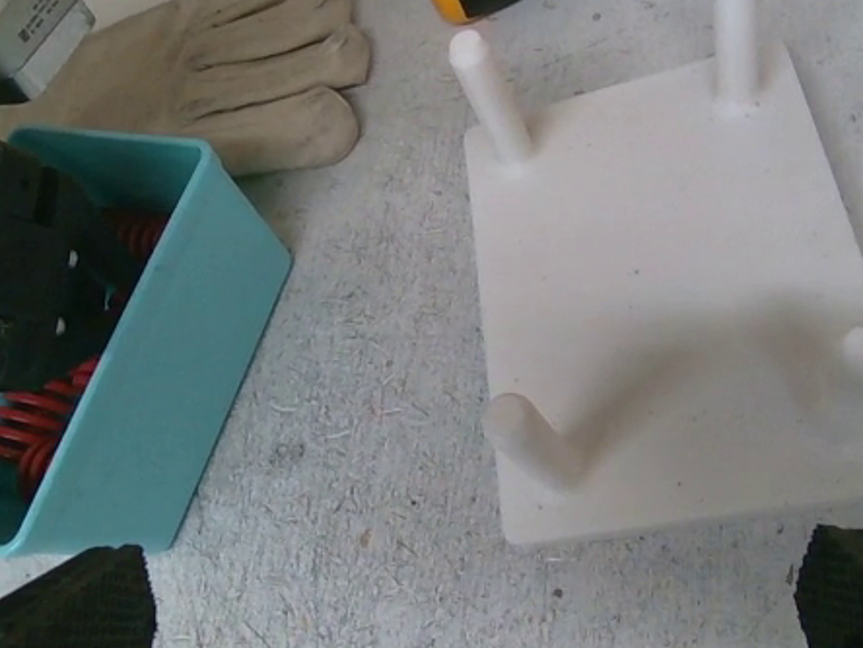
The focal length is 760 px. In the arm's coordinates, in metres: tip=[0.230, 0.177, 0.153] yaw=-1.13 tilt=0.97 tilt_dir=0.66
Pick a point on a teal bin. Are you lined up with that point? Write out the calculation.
Teal bin: pixel (144, 425)
Spot straight below the gripper: (620, 642)
Error right in the picture: about -0.145 m
Error up in the picture: about 0.067 m
Picture right, in the arm's axes = (cos(yaw), sin(yaw)) = (cos(-1.13), sin(-1.13)) = (0.427, -0.904)
Picture up, in the arm's axes = (-sin(yaw), cos(yaw)) = (0.904, 0.427)
Move = error right * picture right + error up * picture up = -0.145 * (0.427, -0.904) + 0.067 * (0.904, 0.427) = (-0.001, 0.160) m
Goal = tip + move = (0.230, 0.177) + (-0.001, 0.160) = (0.229, 0.337) m
Length of the move = sqrt((-0.001)^2 + 0.160^2) = 0.160 m
Lined up (within 0.02 m)? 0.160 >= 0.02, so no
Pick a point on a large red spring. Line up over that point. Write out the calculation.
Large red spring: pixel (24, 434)
Spot straight below the gripper: (620, 642)
Error right in the picture: about -0.219 m
Error up in the picture: about 0.077 m
Picture right, in the arm's axes = (cos(yaw), sin(yaw)) = (cos(-1.13), sin(-1.13)) = (0.427, -0.904)
Picture up, in the arm's axes = (-sin(yaw), cos(yaw)) = (0.904, 0.427)
Move = error right * picture right + error up * picture up = -0.219 * (0.427, -0.904) + 0.077 * (0.904, 0.427) = (-0.024, 0.231) m
Goal = tip + move = (0.230, 0.177) + (-0.024, 0.231) = (0.206, 0.408) m
Length of the move = sqrt((-0.024)^2 + 0.231^2) = 0.232 m
Lined up to begin with (within 0.02 m)? 0.232 >= 0.02, so no
